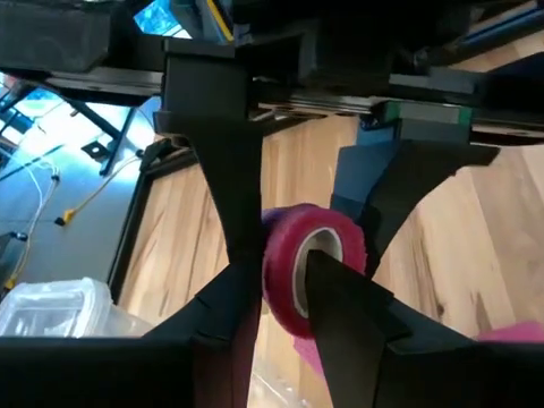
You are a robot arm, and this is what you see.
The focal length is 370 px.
depth to point (444,314) = 31.7 cm
point (32,163) observed depth = 370.1 cm
front-most of point (37,265), point (404,180) = point (404,180)
point (125,290) z-depth = 54.0 cm
point-to-point distance point (444,314)–point (32,163) = 435.7 cm
est. distance point (23,298) to point (404,180) = 43.6 cm
depth reading for point (23,298) = 39.1 cm
